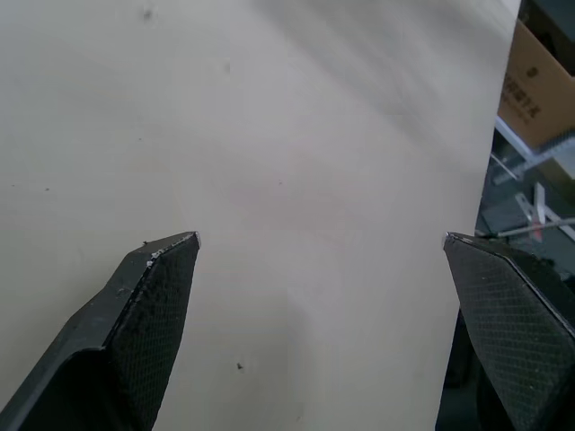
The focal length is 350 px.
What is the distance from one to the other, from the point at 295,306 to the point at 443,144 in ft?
0.473

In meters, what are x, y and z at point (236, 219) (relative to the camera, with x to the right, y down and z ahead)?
(-0.017, 0.001, 0.120)

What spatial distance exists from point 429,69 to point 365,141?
0.347ft

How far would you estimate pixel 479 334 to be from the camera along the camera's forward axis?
0.264ft

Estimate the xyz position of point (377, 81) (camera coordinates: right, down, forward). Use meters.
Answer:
(0.050, -0.077, 0.199)

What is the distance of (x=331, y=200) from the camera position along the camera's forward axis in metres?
0.145

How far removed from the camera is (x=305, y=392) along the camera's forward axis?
0.351 feet

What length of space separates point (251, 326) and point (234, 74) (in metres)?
0.102

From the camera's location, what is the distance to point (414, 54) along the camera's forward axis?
0.234 meters

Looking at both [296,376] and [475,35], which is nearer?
[296,376]

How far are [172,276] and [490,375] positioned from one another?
7.2cm

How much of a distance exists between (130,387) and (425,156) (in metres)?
0.176

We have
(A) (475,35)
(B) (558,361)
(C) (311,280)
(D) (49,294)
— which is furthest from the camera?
(A) (475,35)

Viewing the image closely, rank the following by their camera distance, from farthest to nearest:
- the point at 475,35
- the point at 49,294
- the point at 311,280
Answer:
the point at 475,35 > the point at 311,280 > the point at 49,294

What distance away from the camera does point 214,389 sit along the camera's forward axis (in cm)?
9.0

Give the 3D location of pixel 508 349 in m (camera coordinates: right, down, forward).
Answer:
(0.044, 0.026, 0.070)

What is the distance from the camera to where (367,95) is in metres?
0.189

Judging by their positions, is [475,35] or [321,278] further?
[475,35]

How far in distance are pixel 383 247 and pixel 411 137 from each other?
76 millimetres

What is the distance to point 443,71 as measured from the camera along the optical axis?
24.5 centimetres

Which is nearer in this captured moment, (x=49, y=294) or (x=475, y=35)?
(x=49, y=294)

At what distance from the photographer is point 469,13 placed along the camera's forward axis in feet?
1.063

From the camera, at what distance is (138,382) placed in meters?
0.064
